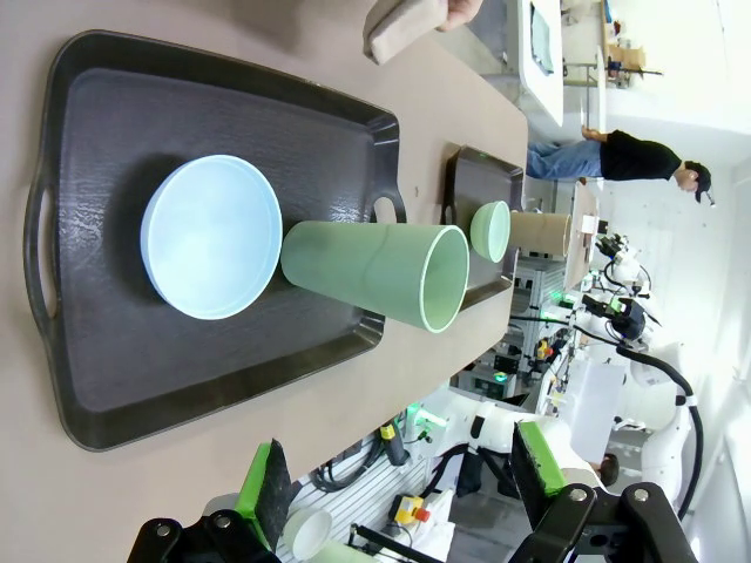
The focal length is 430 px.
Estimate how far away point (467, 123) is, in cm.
70.9
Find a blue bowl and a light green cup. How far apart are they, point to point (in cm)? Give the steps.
Blue bowl: at (212, 219), depth ≈ 31.0 cm
Light green cup: at (403, 272), depth ≈ 31.5 cm
Difference across the image ≈ 15.1 cm
Depth difference = 31.5 - 31.0 = 0.5 cm
Straight-line distance = sqrt(difference across the image^2 + depth difference^2) = sqrt(15.1^2 + 0.5^2) = 15.1 cm
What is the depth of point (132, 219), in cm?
27.9
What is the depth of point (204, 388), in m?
0.359
